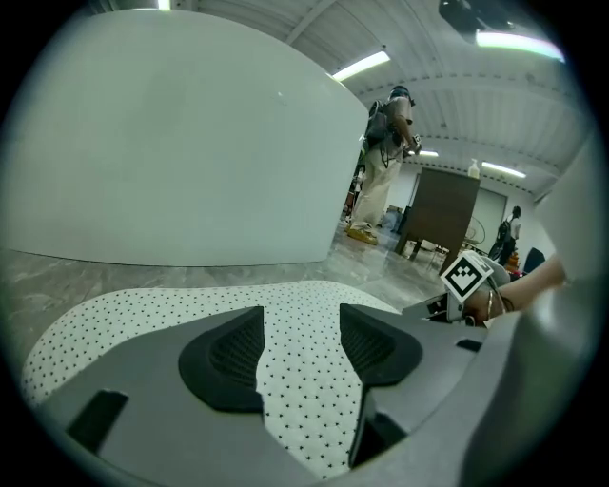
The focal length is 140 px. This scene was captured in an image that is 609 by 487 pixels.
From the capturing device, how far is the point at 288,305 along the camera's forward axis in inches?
10.14

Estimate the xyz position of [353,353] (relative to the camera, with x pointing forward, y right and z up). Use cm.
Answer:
(7.5, 3.2, -7.2)

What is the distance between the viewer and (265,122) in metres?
0.242

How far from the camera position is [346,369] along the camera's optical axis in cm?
15.6

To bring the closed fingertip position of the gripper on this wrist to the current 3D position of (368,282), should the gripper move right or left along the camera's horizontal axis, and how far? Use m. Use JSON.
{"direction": "right", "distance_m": 0.216}

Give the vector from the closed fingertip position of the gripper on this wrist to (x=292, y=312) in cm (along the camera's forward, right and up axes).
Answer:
(13.3, -2.6, -7.6)

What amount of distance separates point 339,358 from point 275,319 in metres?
0.116

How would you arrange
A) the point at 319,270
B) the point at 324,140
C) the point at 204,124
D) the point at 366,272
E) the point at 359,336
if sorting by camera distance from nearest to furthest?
1. the point at 359,336
2. the point at 204,124
3. the point at 324,140
4. the point at 319,270
5. the point at 366,272

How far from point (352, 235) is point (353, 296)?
2.853 ft

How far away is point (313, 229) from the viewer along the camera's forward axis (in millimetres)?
433

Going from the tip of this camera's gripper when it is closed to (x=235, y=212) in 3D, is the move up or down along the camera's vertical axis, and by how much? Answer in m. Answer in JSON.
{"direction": "up", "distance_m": 0.114}

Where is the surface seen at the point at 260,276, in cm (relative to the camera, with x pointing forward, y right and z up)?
(32.8, -10.0, -8.5)

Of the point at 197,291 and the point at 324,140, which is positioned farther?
the point at 324,140

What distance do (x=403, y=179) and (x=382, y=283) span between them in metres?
6.353

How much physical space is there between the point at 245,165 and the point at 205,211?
0.123 meters

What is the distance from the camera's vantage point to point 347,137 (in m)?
0.369

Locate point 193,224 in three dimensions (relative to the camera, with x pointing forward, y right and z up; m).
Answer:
(0.248, -0.218, 0.032)

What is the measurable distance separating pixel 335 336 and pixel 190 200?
35.9cm

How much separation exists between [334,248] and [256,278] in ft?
1.576

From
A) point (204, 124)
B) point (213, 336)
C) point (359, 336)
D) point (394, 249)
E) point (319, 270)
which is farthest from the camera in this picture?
point (394, 249)

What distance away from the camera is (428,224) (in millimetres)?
875

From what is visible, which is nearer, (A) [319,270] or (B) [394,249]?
(A) [319,270]

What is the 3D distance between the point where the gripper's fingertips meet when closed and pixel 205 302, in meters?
0.199

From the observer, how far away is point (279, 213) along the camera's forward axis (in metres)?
0.348

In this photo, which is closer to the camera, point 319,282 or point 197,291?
point 197,291

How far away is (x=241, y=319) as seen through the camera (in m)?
0.070

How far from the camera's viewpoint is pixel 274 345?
0.562 ft
